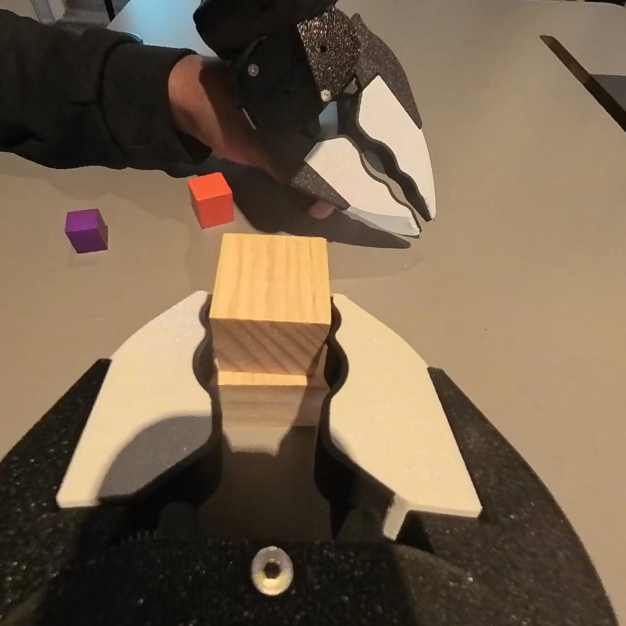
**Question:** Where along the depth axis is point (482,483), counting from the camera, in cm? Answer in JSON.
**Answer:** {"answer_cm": 6.7}

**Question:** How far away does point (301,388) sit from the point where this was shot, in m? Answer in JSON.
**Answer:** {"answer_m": 0.143}

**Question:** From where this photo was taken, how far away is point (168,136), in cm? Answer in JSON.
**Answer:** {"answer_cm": 26.1}

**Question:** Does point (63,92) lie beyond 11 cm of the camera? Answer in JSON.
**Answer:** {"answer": true}

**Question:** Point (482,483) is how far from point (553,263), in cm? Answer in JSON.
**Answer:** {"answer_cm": 25.5}

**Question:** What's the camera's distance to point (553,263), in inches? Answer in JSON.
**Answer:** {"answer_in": 10.8}

